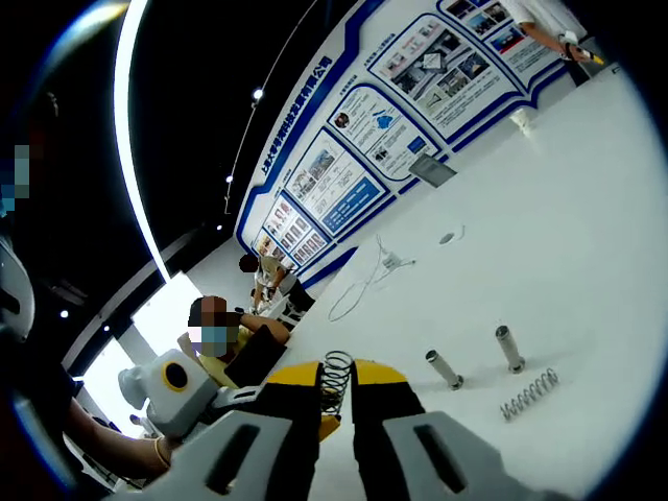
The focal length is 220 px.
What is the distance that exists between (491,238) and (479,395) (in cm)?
27.5

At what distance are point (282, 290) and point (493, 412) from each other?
263.9cm

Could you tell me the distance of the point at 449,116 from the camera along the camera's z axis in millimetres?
1483

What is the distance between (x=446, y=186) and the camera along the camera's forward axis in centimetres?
84.3

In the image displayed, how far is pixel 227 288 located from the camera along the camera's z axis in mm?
4382

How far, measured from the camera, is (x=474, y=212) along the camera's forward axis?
0.444 m

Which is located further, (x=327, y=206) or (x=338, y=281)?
(x=327, y=206)

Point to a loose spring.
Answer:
(530,392)

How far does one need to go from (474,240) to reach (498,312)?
202mm

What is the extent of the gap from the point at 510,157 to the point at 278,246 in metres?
4.018

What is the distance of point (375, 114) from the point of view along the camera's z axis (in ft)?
5.980

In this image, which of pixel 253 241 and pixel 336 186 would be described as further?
pixel 253 241

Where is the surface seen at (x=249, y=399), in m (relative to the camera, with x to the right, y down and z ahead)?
(-0.075, 0.120, 0.148)

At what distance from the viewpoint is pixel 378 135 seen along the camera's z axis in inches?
77.20

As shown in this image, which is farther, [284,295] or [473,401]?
[284,295]

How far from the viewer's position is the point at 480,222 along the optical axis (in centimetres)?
38.5

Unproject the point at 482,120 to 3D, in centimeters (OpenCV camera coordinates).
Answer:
(127.6, -121.2, 133.2)

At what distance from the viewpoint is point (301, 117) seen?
221.6 cm
